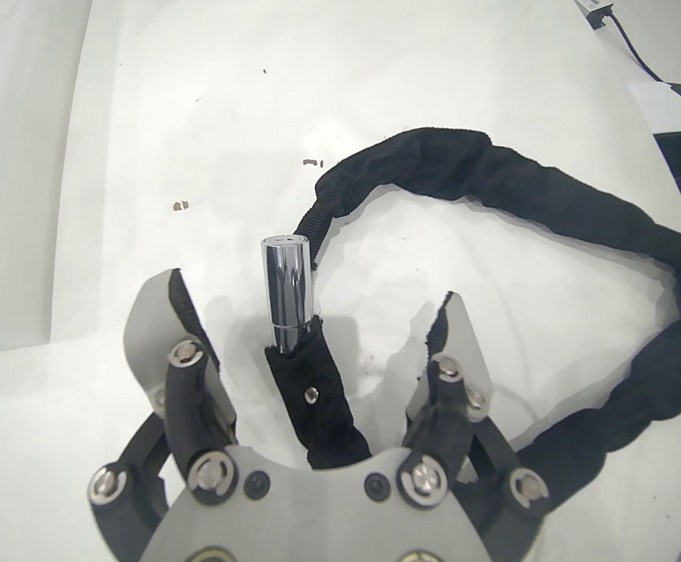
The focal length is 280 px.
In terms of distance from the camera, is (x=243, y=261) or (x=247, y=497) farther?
(x=243, y=261)

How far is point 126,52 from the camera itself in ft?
0.61

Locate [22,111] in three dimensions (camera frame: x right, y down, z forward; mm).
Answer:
(-190, -102, 140)

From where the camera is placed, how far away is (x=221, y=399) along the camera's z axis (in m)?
0.08

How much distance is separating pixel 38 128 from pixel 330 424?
0.795ft

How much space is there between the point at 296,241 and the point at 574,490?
143 millimetres

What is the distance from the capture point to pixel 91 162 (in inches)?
6.49

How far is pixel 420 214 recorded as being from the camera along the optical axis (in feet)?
0.51

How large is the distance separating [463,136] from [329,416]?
0.14m

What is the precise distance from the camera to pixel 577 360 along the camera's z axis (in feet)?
0.45

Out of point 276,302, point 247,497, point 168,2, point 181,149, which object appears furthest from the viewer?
point 168,2

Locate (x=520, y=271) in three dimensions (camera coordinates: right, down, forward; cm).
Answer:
(9.1, -0.5, 14.7)

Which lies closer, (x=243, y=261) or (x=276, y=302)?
(x=276, y=302)

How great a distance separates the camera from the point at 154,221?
15.4cm

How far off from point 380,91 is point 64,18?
9.63 inches

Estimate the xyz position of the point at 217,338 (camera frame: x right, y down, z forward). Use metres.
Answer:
(-0.063, 0.029, 0.139)

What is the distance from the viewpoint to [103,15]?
19.8 cm

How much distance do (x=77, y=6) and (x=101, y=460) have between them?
0.33 m

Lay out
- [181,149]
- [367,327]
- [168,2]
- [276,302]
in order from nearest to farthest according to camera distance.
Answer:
[276,302]
[367,327]
[181,149]
[168,2]

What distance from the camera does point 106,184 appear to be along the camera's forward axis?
6.34 inches

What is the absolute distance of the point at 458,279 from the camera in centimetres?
14.6

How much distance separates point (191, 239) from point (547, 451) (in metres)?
0.20

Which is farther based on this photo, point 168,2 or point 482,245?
point 168,2
